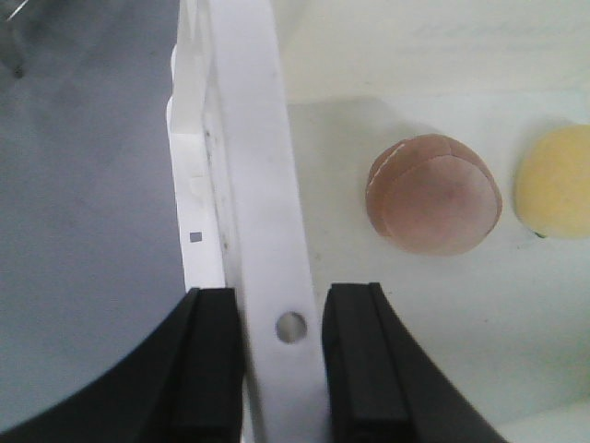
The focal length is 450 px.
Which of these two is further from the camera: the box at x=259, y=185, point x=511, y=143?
point x=511, y=143
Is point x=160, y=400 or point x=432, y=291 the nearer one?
point x=160, y=400
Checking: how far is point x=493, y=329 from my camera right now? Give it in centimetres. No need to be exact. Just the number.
34
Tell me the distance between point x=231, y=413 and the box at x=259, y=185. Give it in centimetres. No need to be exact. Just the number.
4
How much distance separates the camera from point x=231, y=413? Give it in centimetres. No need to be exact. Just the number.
7
